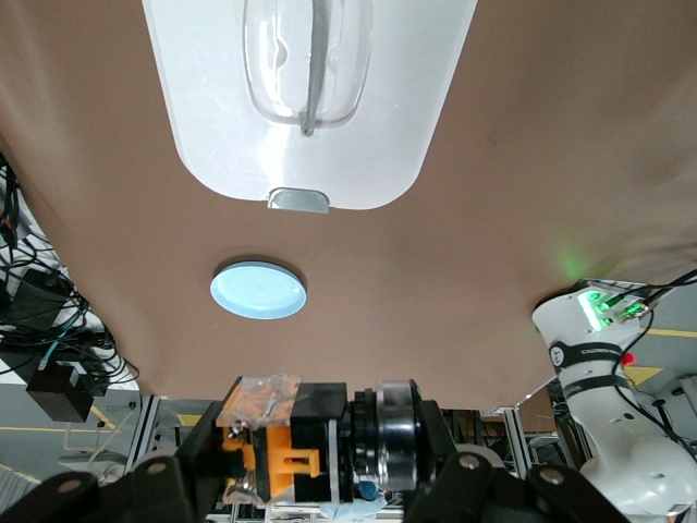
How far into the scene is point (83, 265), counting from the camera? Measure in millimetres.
782 mm

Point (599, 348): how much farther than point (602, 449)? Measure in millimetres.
136 mm

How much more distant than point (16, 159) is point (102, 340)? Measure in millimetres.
412 mm

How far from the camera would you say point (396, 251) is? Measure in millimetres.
761 mm

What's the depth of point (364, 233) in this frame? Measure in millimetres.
722 mm

